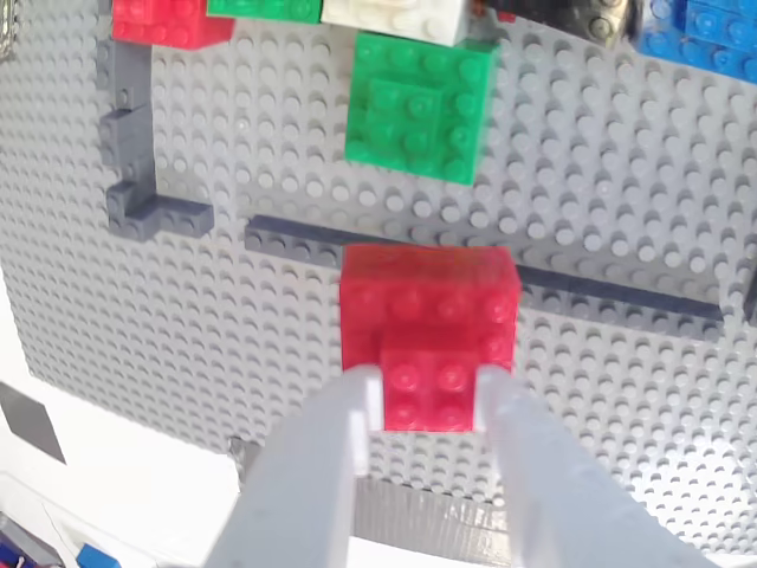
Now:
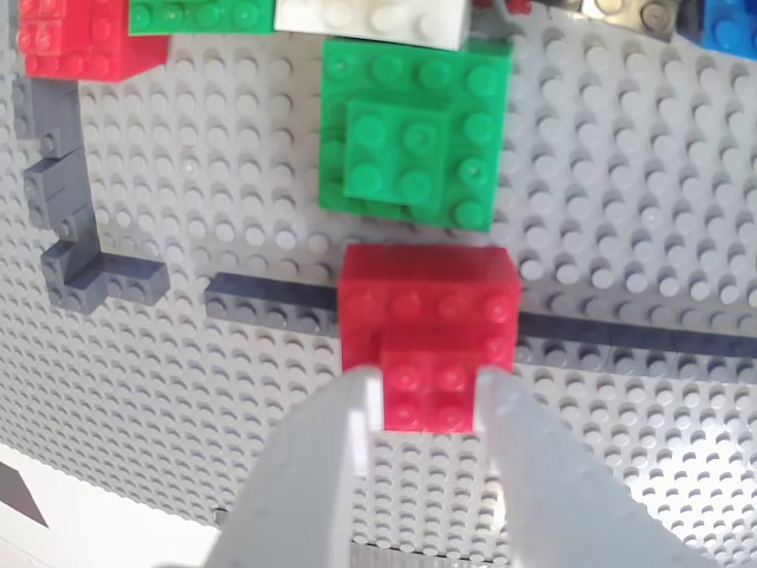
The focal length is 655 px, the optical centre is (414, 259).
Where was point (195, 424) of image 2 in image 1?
[222, 352]
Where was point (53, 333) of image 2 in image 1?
[101, 265]
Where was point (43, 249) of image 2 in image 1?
[102, 188]
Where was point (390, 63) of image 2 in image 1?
[404, 52]
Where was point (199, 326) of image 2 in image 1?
[235, 260]
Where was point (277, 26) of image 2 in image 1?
[323, 19]
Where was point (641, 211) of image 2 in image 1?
[596, 183]
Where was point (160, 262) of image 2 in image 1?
[207, 204]
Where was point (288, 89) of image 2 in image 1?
[326, 68]
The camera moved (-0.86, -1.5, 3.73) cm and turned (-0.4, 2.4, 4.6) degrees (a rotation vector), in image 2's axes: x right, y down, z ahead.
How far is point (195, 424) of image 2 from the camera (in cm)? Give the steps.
Match in image 1: (222, 352)
Lens distortion: too large to triangulate
Depth by eye: about 19.9 cm
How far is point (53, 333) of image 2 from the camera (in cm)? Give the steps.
Match in image 1: (101, 265)
Lens distortion: too large to triangulate
Depth by eye: about 19.6 cm
